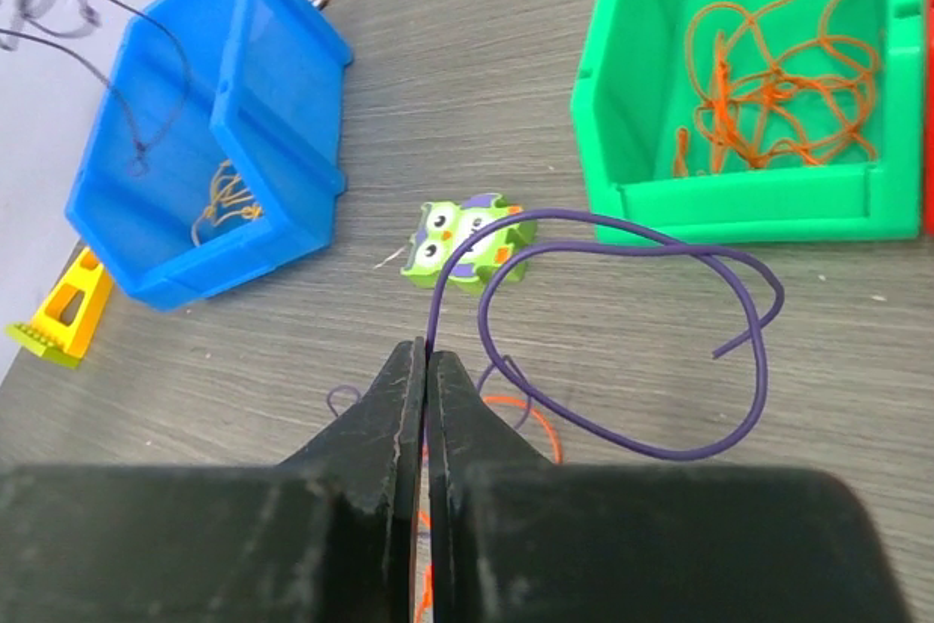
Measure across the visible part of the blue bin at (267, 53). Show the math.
Physical span ≈ 24.7 cm
Edge pixels: (83, 239), (346, 45)
Span in pixels = sqrt((346 - 83)^2 + (239 - 45)^2) = 327 px
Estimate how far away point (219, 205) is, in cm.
52.2
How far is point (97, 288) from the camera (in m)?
0.573
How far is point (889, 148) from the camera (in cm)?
22.2
